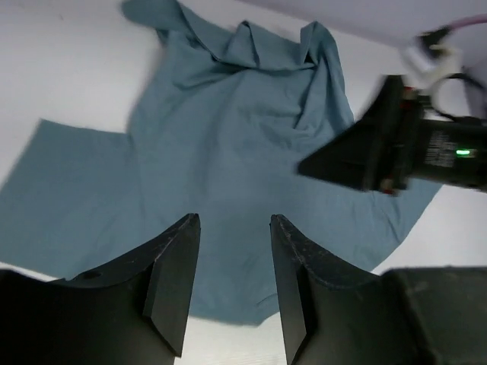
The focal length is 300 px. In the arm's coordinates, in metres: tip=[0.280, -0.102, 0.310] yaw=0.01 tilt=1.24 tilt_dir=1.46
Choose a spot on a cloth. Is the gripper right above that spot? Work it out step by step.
Cloth: pixel (239, 104)
Spot straight below the gripper: (169, 264)
Error right in the picture ≈ 0.097 m
Error up in the picture ≈ 0.271 m
Picture right, in the arm's axes = (cos(yaw), sin(yaw)) = (cos(0.01), sin(0.01)) = (1.000, 0.010)
Picture up, in the arm's axes = (-sin(yaw), cos(yaw)) = (-0.010, 1.000)
Move = error right × picture right + error up × picture up = 0.097 × (1.000, 0.010) + 0.271 × (-0.010, 1.000) = (0.094, 0.272) m
Goal = tip + move = (0.280, -0.102) + (0.094, 0.272) = (0.374, 0.170) m
Distance to move = √(0.094² + 0.272²) = 0.288 m
Lined up (within 0.02 m)? 0.288 ≥ 0.02, so no
